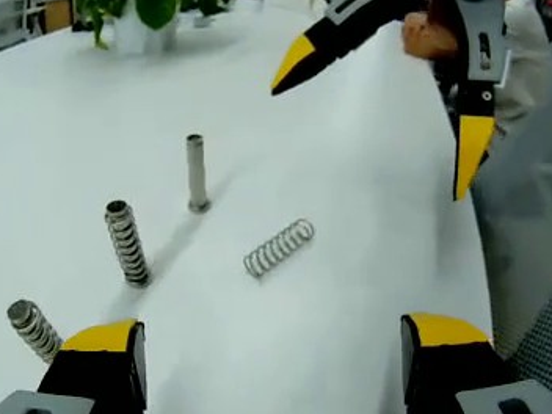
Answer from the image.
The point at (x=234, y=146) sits 12.9 in from the camera.
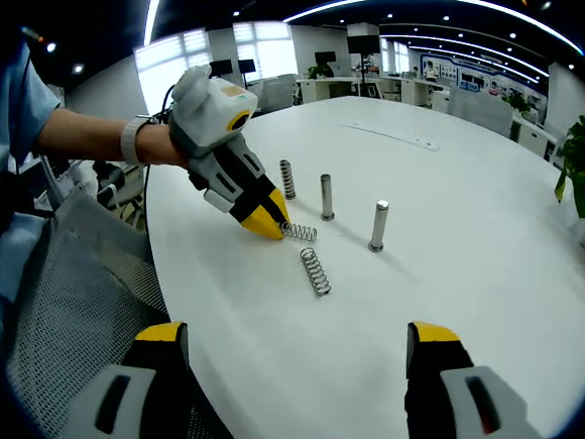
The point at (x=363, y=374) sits 4.9 in from the camera.
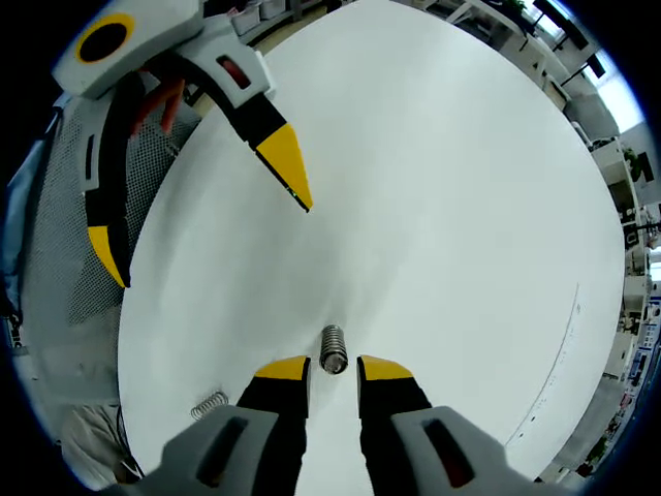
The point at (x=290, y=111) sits 7.0 in from the camera.
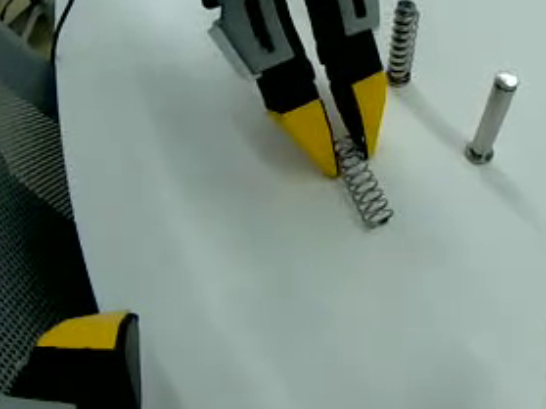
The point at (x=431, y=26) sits 11.5 in from the camera.
